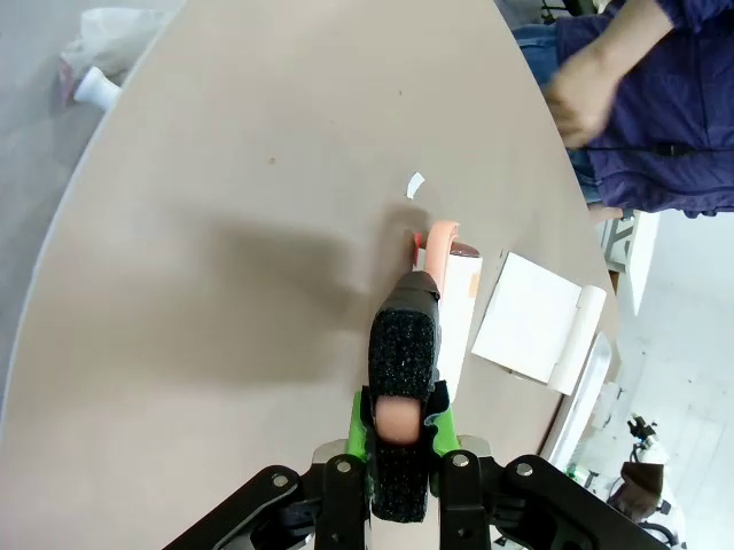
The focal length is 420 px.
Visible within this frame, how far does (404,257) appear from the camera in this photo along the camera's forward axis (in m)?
0.269

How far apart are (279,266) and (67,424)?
0.127 meters

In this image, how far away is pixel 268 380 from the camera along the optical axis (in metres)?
0.213

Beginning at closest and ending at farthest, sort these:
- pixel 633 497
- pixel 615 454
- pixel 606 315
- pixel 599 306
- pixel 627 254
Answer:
pixel 599 306
pixel 633 497
pixel 606 315
pixel 627 254
pixel 615 454

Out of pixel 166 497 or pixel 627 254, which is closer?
pixel 166 497

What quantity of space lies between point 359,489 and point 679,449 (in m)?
3.786

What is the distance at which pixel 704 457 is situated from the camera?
2341 mm

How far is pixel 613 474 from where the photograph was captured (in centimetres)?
255.2

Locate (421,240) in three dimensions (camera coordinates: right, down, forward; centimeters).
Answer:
(3.6, -2.7, 27.4)

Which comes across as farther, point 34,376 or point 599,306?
point 599,306

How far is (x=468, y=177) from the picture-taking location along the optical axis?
300 millimetres

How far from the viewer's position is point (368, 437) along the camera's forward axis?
0.386ft

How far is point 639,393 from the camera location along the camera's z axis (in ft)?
9.589

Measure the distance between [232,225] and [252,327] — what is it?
5.2cm

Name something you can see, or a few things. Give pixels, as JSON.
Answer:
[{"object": "lint roller", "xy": [457, 304]}]

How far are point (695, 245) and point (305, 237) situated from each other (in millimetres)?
3387

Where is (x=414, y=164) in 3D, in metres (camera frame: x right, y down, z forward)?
(0.030, -0.073, 0.254)

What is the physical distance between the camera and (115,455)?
0.509 feet
